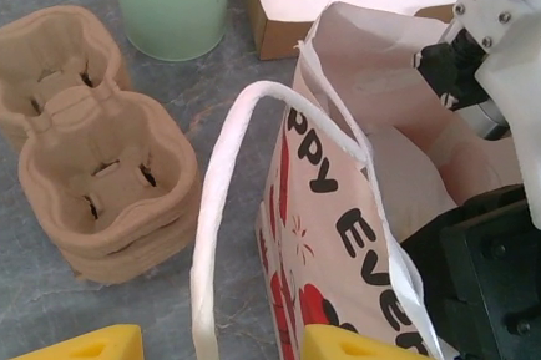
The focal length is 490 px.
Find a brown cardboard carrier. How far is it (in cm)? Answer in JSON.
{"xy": [109, 166], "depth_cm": 35.9}
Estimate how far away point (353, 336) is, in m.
0.08
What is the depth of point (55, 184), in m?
0.32
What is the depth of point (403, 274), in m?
0.13
